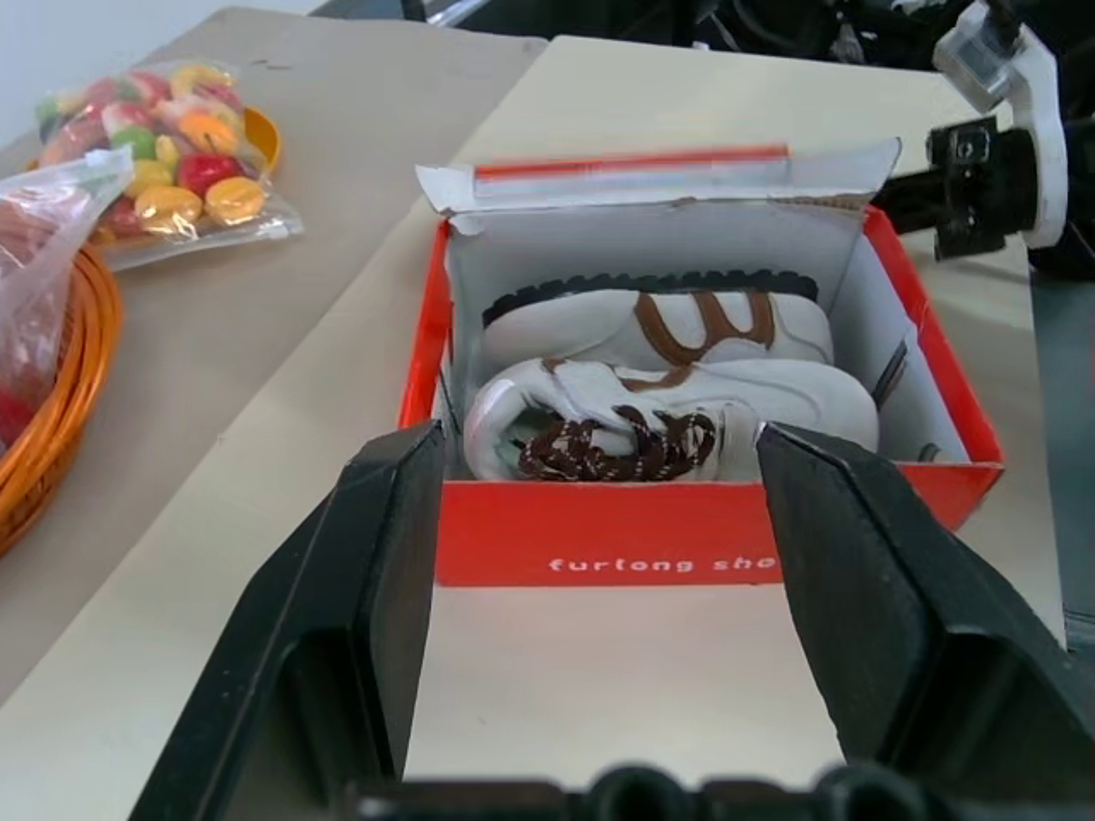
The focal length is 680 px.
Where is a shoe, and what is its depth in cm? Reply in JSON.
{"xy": [556, 419], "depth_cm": 23.2}
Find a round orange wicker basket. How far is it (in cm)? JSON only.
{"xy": [40, 457], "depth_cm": 25.5}
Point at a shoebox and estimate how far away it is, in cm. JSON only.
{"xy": [526, 226], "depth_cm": 28.7}
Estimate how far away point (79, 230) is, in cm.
30.6
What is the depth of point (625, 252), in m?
0.295
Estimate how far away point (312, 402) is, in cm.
33.6
